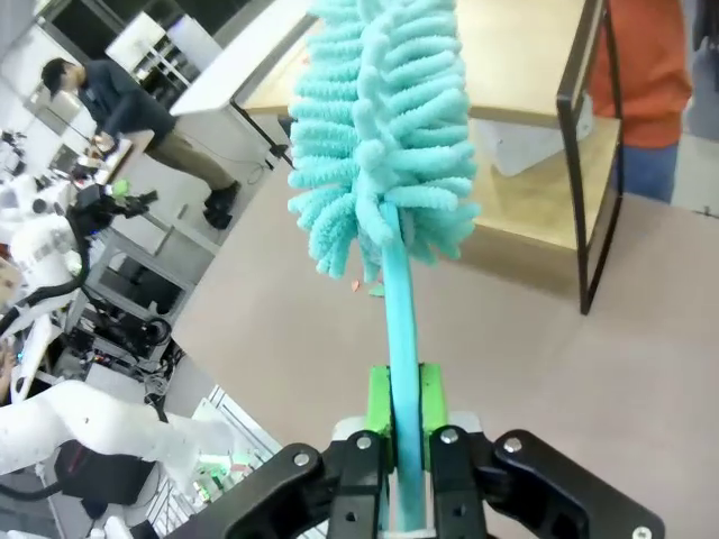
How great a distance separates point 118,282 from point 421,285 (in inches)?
90.40

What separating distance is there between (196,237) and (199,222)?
1.711 ft

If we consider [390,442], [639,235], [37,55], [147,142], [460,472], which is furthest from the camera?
[37,55]

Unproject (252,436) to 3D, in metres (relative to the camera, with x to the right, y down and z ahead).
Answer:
(-0.217, 0.334, 0.824)

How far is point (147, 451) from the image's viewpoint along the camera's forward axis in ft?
2.10

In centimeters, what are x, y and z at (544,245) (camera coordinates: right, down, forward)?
(19.5, -3.7, 38.6)

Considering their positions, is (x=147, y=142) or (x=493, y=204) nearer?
(x=493, y=204)

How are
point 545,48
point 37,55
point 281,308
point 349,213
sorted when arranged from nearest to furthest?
point 349,213, point 545,48, point 281,308, point 37,55

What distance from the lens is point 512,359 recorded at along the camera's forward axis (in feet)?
1.66

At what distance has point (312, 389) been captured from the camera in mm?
658

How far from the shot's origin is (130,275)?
2374 mm

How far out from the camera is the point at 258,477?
0.10 meters

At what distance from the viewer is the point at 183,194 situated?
2987mm

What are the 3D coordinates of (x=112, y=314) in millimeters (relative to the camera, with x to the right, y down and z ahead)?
(-1380, 194, 2078)

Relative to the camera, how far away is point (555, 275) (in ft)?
1.72

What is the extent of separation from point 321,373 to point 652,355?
49.8 centimetres

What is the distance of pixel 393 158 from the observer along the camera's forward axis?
0.13 m

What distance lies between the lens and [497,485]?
95 millimetres

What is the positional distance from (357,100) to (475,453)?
0.11 m

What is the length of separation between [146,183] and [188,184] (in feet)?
1.21

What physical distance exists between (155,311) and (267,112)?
2007 mm

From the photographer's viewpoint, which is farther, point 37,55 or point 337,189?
point 37,55

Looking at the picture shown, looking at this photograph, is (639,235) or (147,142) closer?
(639,235)
